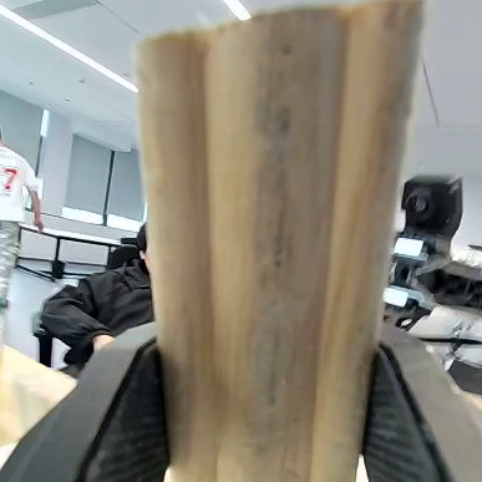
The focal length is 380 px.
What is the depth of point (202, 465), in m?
0.08
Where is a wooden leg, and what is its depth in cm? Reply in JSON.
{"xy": [275, 112], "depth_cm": 5.8}
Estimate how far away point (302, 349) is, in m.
0.07
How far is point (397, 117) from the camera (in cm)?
6.0
